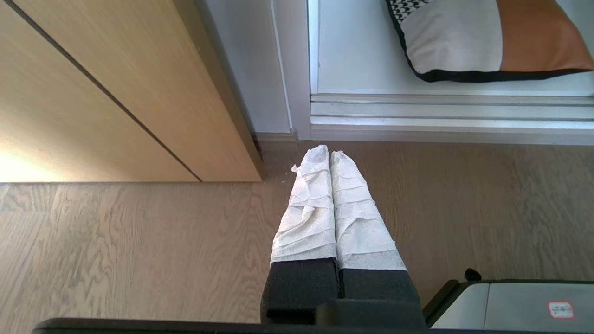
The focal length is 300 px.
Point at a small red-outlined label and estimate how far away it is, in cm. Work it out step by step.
Pixel: (559, 306)
Opposite edges: (549, 310), (572, 310)
Size in the image = 572 - 549 = 23 px
Actual size ≈ 3.2 cm
Distance from the camera = focal length · actual size / size in the image = 300 · 3.2 / 23 = 41.7 cm
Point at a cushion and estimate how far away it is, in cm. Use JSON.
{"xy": [475, 41], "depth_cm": 67.7}
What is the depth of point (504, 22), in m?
0.688
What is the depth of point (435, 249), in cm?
71.5
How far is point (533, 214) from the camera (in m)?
0.735
